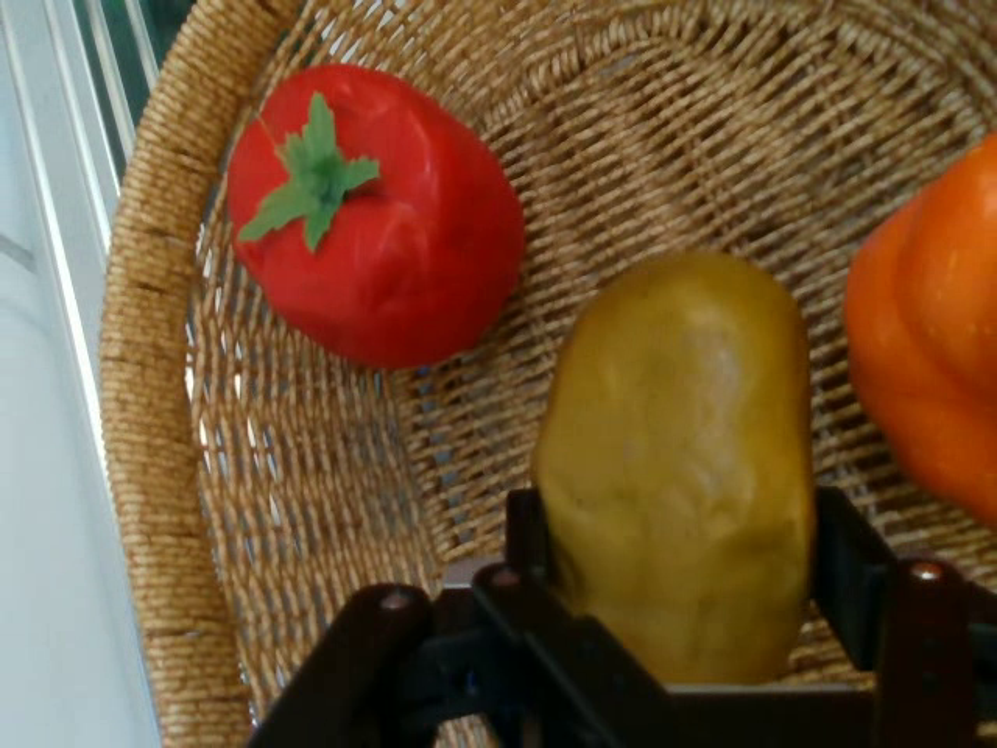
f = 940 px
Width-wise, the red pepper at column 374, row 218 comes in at 7.7 centimeters.
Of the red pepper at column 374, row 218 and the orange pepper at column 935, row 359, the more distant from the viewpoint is the red pepper.
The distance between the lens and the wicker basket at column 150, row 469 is 24.1 centimeters.
